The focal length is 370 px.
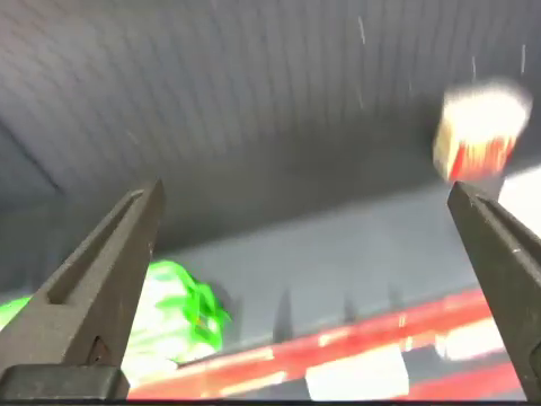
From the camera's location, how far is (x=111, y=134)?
0.50 m

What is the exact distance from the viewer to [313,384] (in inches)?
14.40

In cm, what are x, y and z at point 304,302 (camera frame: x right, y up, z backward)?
(3.6, -10.3, -37.8)

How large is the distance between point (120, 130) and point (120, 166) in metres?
0.06

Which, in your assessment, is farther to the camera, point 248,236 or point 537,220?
point 248,236

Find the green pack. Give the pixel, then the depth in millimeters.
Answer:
(163, 321), 270 millimeters

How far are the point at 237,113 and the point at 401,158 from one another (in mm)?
231

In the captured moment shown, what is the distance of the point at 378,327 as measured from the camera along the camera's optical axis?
1.152ft

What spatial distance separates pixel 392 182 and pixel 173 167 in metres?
0.31

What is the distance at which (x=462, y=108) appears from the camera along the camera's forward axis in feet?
1.31

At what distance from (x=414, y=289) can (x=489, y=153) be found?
0.572 ft

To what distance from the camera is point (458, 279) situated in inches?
14.57

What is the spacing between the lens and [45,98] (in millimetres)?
453

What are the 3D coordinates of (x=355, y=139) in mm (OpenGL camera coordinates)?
(124, 92, -533)

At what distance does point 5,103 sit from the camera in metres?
0.45

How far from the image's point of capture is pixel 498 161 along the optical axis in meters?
0.41

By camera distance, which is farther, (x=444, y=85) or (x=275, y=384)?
(x=444, y=85)

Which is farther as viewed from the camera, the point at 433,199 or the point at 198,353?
the point at 433,199

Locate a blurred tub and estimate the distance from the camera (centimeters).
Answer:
[481, 130], 37.6 centimeters
